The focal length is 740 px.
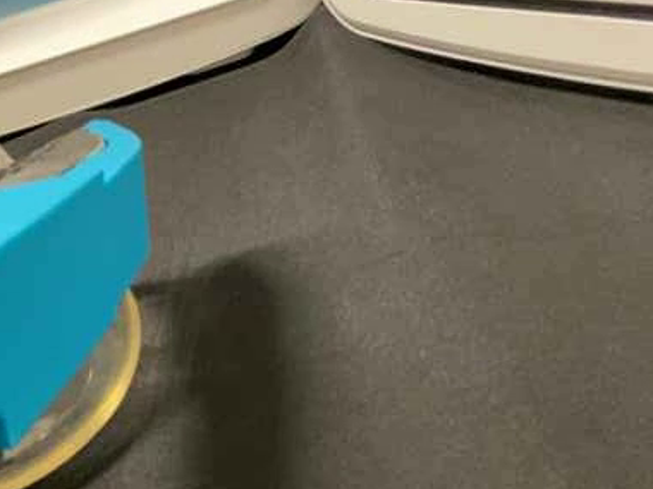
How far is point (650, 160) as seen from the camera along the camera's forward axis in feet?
0.749

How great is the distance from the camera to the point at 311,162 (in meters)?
0.269

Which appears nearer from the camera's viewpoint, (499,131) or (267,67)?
(499,131)

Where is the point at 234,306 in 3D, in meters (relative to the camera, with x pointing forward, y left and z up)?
(0.207, 0.026, -0.017)

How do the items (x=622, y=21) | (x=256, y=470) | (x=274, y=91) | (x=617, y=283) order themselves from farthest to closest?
1. (x=274, y=91)
2. (x=622, y=21)
3. (x=617, y=283)
4. (x=256, y=470)

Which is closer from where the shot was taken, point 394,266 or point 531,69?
point 394,266

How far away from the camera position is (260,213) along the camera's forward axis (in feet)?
0.812

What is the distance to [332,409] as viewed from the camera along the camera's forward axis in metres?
0.168

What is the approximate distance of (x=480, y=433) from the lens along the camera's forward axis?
0.155m

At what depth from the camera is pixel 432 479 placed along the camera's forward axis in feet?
0.484

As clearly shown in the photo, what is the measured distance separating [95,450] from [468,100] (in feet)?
0.600

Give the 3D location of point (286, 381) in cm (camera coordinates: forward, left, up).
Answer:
(17.8, 1.0, -3.3)

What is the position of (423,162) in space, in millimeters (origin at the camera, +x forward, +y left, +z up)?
(253, -33, 28)

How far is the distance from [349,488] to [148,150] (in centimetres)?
19.6

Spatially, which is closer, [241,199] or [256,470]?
[256,470]

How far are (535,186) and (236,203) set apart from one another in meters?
0.098

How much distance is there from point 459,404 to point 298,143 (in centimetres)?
14.6

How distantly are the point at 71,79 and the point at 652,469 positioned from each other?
11.53 inches

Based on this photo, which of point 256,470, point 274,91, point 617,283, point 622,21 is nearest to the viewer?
point 256,470

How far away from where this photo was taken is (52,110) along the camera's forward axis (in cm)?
34.6

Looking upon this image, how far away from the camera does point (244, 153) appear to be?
286 millimetres

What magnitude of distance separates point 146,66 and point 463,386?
24.4 cm

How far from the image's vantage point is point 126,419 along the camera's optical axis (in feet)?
0.584
